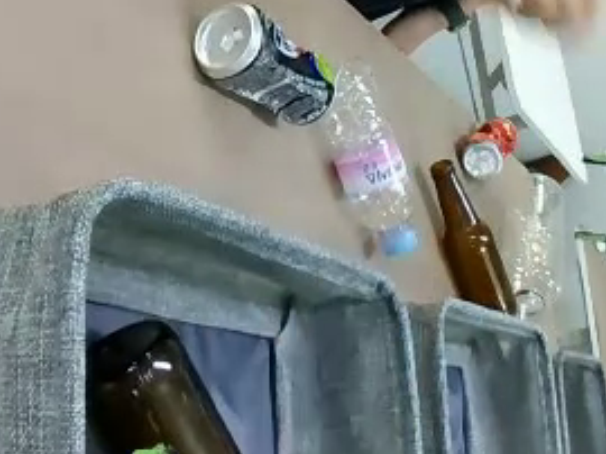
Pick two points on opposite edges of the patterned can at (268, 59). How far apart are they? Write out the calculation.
Physical size ≈ 5.1 cm
Edges: (238, 97), (286, 37)
Size in pixels = sqrt((286 - 238)^2 + (97 - 37)^2) = 77 px
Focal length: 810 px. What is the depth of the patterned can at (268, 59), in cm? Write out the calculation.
Depth = focal length * physical size / size in pixels = 810 * 5.1 / 77 = 53.6 cm
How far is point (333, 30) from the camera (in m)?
0.740
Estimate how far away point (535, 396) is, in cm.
78.7
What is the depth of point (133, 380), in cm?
36.0
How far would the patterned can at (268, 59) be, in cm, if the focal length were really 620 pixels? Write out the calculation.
Depth = focal length * physical size / size in pixels = 620 * 5.1 / 77 = 41.1 cm
